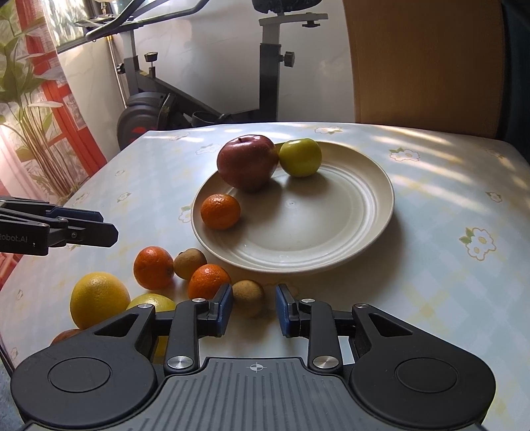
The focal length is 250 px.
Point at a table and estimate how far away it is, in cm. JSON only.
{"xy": [447, 298], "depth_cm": 14.4}
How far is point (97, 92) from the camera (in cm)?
95.3
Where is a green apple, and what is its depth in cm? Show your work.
Pixel: (300, 157)
Edge pixels: (279, 161), (322, 155)
Size in pixels = √((322 - 279)² + (161 - 155)²) = 43 px
Actual size ≈ 4.8 cm
Distance = focal length × actual size / size in pixels = 250 × 4.8 / 43 = 27.9 cm
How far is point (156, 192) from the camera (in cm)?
34.3
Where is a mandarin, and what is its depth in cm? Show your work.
Pixel: (221, 212)
Edge pixels: (200, 212), (241, 212)
Size in pixels = 241 - 200 = 41 px
Actual size ≈ 4.0 cm
Distance = focal length × actual size / size in pixels = 250 × 4.0 / 41 = 24.4 cm
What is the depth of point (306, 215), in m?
0.237
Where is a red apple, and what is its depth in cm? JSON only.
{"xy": [247, 162], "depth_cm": 24.2}
